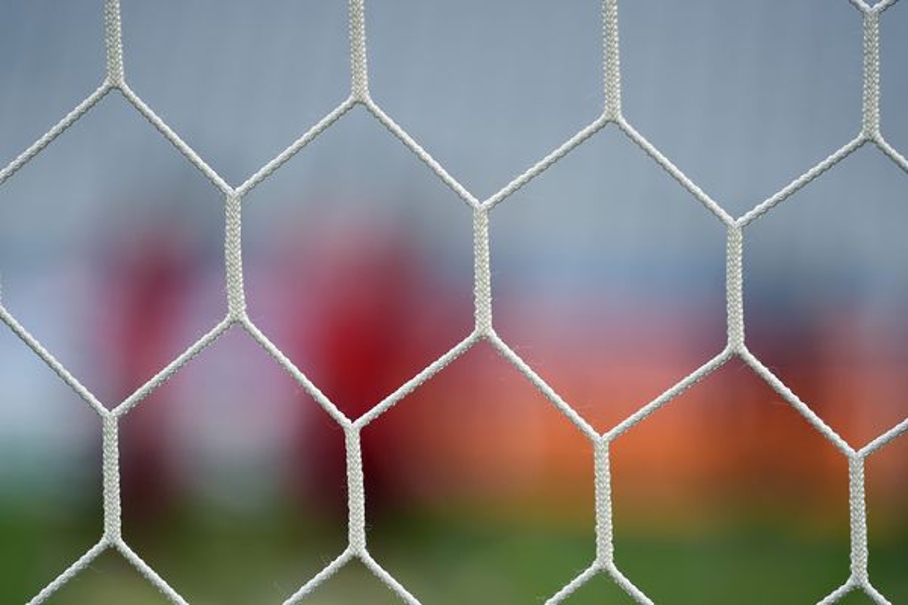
- Measure longest side of the vertical net cord at (603, 505).
- 6.5 cm
- For a two-finger grasp, how wide is the vertical net cord at (603, 505)?
- 0.7 cm
